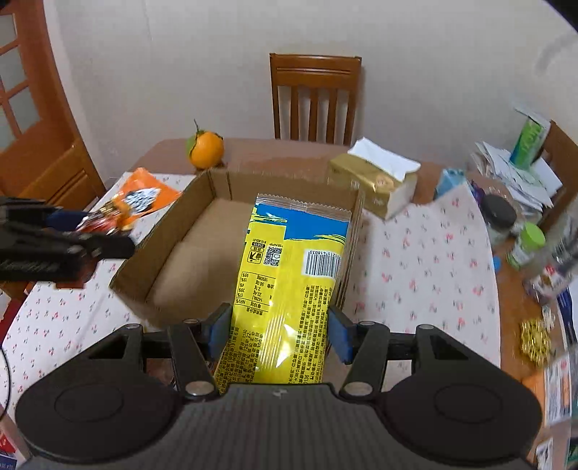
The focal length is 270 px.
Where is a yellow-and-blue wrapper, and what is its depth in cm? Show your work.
Location: (289, 260)
Edge pixels: (235, 290), (327, 307)
Apparent size = sqrt((327 - 235)**2 + (307 - 290)**2) = 94 px
Real size ~ 5.0 cm
Depth = focal length * real size / apparent size = 270 * 5.0 / 94 = 14.4 cm
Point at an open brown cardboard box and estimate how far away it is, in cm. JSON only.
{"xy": [202, 231], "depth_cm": 40.3}
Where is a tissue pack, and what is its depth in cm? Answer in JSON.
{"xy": [375, 180], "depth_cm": 39.4}
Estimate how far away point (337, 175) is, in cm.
44.6
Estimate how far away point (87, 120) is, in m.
1.44
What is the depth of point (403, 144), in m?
1.12
